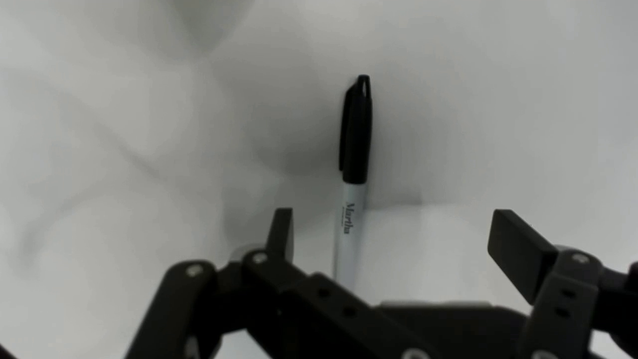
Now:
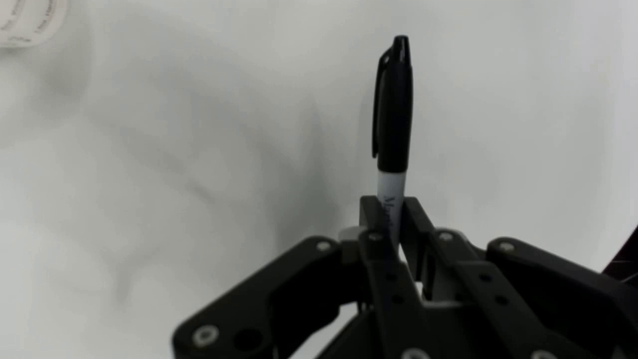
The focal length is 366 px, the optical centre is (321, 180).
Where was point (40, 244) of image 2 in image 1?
[81, 201]
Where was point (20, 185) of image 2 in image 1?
[88, 125]
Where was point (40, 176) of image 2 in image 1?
[118, 124]
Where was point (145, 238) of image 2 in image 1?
[212, 239]
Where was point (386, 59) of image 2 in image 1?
moved
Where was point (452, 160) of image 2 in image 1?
hidden
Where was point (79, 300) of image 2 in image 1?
[100, 280]
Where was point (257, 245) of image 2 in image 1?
hidden
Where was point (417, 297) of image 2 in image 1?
on the gripper
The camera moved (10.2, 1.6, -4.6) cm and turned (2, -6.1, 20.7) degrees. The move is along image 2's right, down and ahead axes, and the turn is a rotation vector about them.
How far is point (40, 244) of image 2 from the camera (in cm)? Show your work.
Same point in image 1: (81, 201)
Lens distortion: small
Without the rotation = (81, 201) rotated by (-2, 6.1, -20.7) degrees = (155, 285)
Disparity in x = 155 - 40 = 115 px
Pixels from centre = 155 - 321 = -166 px
Depth = (focal length · move right - pixels from centre · move ahead) / disparity = (366 · 10.2 - (-166) · (-4.6)) / 115 = (3733.2 - 763.6) / 115 = 2969.6 / 115 = 25.8 cm
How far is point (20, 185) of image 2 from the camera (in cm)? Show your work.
Same point in image 1: (88, 125)
Lens distortion: small
Without the rotation = (88, 125) rotated by (-2, 6.1, -20.7) degrees = (137, 215)
Disparity in x = 137 - 20 = 117 px
Pixels from centre = 137 - 321 = -184 px
Depth = (focal length · move right - pixels from centre · move ahead) / disparity = (366 · 10.2 - (-184) · (-4.6)) / 117 = (3733.2 - 846.4) / 117 = 2886.8 / 117 = 24.7 cm
